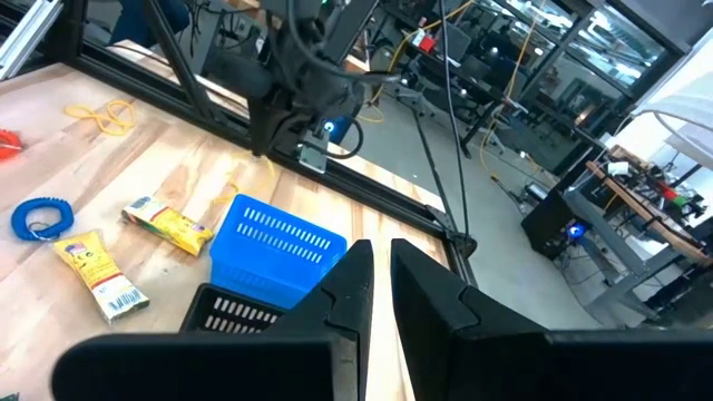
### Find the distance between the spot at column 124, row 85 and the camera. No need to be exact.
57cm

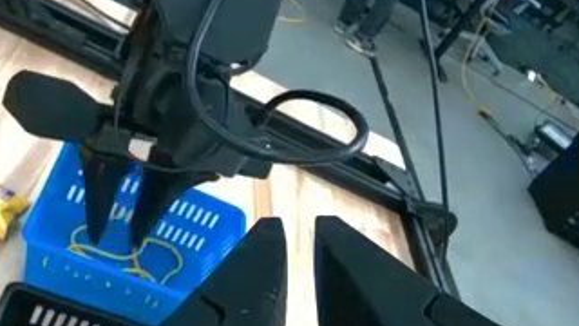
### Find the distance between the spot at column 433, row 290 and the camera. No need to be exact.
8cm

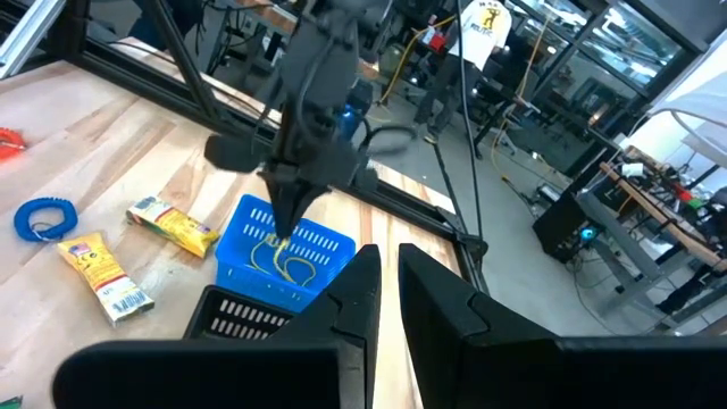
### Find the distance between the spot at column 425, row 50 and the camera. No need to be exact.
382cm

